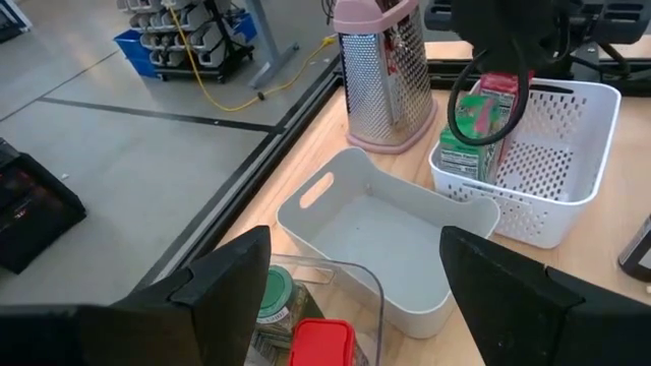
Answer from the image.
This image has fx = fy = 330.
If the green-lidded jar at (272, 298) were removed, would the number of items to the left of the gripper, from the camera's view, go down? yes
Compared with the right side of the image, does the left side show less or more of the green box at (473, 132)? less
